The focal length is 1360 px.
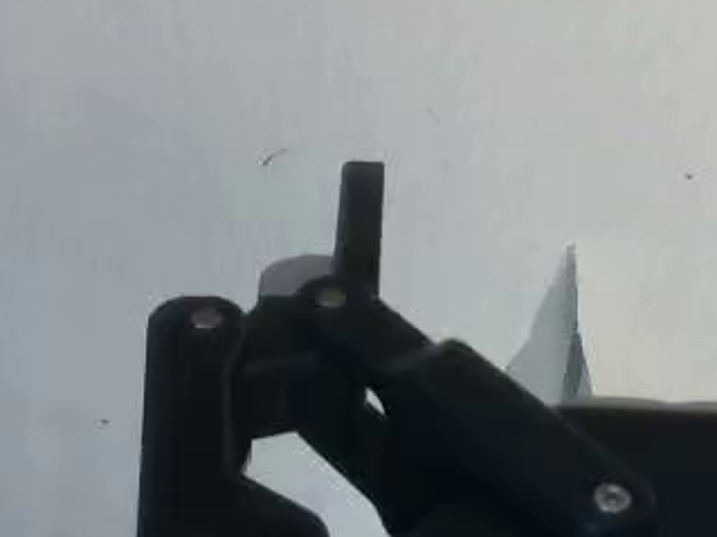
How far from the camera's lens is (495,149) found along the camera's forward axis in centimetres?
64.5

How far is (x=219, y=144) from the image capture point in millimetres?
655

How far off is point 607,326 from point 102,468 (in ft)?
1.027

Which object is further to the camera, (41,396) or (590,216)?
(41,396)

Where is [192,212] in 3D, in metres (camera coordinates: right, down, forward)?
(-0.081, -0.027, 0.683)

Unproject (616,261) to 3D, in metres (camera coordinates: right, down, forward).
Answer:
(0.130, -0.004, 0.682)

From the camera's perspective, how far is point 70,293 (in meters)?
0.722

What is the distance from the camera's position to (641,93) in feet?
2.031

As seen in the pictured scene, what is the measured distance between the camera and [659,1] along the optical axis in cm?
59.0

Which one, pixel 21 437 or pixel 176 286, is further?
pixel 21 437

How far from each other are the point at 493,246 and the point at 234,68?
154mm

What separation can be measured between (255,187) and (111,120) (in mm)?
73

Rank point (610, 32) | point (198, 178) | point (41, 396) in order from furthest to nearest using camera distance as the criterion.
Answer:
point (41, 396) → point (198, 178) → point (610, 32)

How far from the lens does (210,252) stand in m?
0.698

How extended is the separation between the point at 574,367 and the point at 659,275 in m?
0.065

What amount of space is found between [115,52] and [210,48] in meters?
0.042

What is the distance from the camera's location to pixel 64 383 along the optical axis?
30.21 inches

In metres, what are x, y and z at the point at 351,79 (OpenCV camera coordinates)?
(-0.003, -0.085, 0.627)

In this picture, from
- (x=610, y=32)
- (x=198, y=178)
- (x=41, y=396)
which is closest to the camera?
(x=610, y=32)

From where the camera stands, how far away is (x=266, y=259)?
2.289ft

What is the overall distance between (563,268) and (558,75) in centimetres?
11.2

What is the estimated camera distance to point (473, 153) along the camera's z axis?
647 mm

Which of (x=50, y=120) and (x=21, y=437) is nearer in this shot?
(x=50, y=120)
